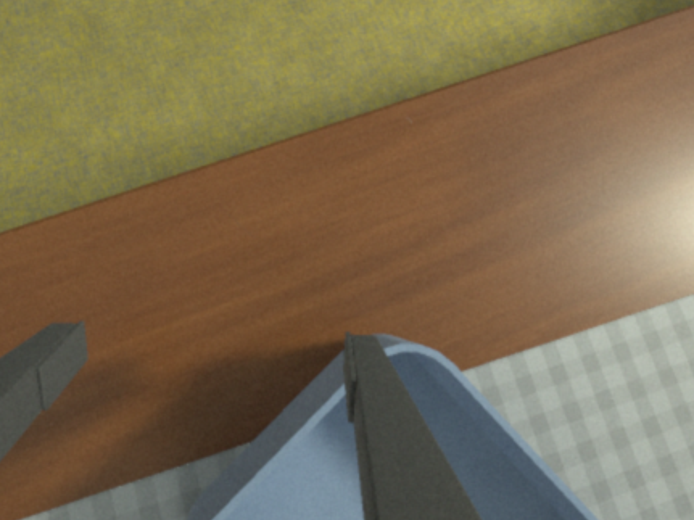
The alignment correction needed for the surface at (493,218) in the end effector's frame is 10.0 cm right and 1.7 cm up.
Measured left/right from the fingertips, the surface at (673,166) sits 18.3 cm right.
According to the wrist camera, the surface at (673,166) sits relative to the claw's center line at 3.5 cm up.
